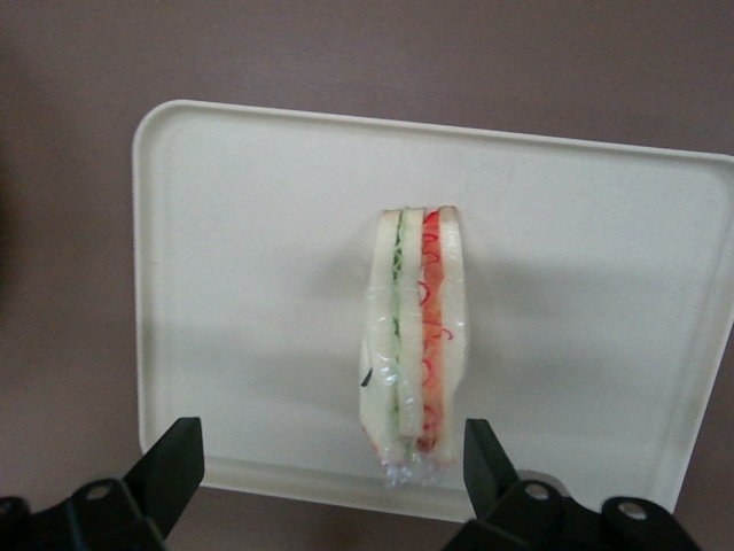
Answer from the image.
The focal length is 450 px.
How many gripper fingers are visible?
two
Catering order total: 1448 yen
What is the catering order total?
1448 yen
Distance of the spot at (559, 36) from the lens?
around 25.1 cm
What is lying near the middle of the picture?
a wrapped sandwich
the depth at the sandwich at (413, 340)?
around 23.3 cm
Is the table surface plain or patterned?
plain
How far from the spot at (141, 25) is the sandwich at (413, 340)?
around 24.8 cm
